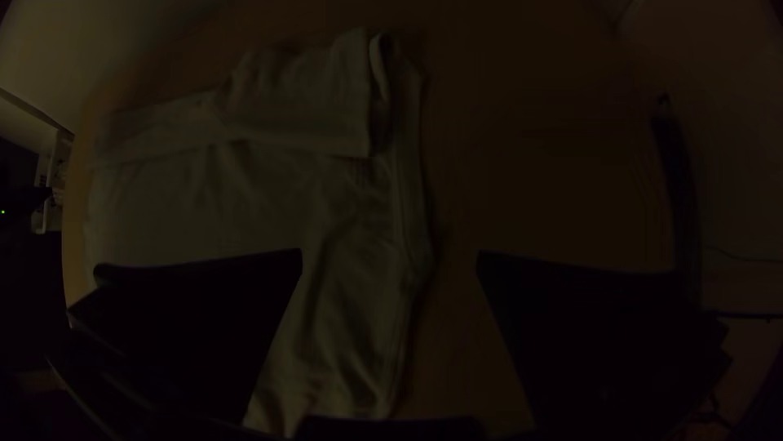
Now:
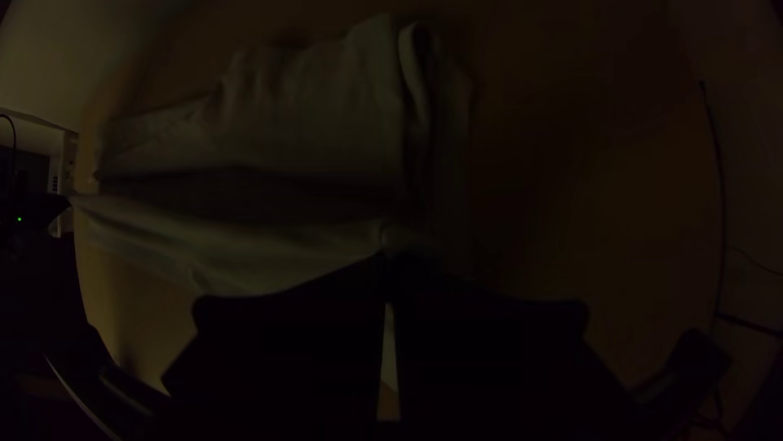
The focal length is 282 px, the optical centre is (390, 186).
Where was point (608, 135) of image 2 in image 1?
[538, 115]
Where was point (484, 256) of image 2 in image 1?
[436, 204]
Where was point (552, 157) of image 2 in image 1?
[489, 130]
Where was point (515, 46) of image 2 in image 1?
[461, 54]
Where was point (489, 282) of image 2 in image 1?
[442, 226]
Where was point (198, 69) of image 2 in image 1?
[208, 69]
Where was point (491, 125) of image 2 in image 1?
[440, 108]
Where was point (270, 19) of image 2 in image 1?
[273, 32]
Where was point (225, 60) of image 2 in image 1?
[233, 63]
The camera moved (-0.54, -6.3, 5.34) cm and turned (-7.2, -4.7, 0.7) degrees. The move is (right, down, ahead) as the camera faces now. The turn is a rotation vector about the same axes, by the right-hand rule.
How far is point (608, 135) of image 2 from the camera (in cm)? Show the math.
Same point in image 1: (538, 115)
Lens distortion: too large to triangulate
Estimated depth ≈ 16.9 cm
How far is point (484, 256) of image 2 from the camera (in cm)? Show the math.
Same point in image 1: (436, 204)
Lens distortion: small
With the camera's turn undone = (436, 204) rotated by (7.2, 4.7, -0.7) degrees = (460, 168)
Shift in y = 168 - 256 = -88 px
Pixels from centre = 168 - 186 = -18 px
Depth = (focal length · move down - pixels from centre · move ahead) / shift = (282 · (-6.3) - (-18) · 5.34) / (-88) = (-1776.6 - (-96.12)) / (-88) = -1680.48 / (-88) = 19.1 cm
